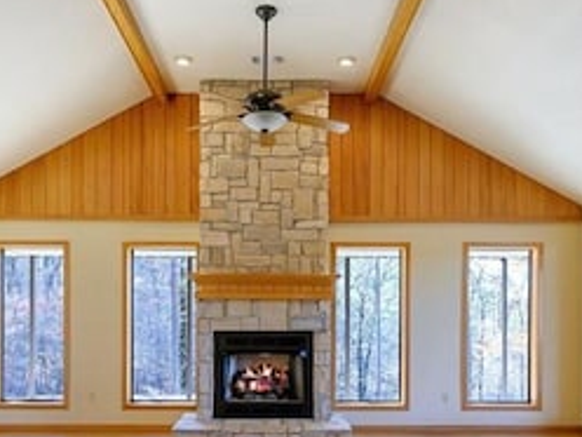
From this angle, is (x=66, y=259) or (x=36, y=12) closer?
(x=36, y=12)

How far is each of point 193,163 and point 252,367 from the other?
2.51 metres

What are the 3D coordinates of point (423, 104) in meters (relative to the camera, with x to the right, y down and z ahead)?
(1.43, -1.19, 7.95)

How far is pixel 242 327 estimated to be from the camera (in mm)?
7130

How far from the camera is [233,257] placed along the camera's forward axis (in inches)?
287

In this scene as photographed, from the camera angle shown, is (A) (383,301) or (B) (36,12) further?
(A) (383,301)

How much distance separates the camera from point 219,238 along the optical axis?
24.0 feet

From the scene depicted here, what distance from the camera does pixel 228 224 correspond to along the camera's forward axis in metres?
7.33

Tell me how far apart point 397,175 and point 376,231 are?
684mm

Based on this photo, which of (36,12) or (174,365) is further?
(174,365)

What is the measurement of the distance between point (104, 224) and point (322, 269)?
8.86 feet

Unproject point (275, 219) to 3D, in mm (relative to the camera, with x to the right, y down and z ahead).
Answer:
(-164, 40, 7373)

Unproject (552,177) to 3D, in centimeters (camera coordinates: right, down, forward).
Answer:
(289, -41, 801)

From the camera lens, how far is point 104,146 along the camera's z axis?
27.1 ft

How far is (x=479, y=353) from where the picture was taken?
8.15m

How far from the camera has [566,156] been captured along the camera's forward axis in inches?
289

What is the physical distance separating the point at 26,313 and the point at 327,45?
4550 mm

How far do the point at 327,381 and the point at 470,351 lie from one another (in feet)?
6.70

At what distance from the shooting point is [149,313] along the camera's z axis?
8.20 metres

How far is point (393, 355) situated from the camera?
8.13 metres

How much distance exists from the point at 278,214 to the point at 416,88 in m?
1.95
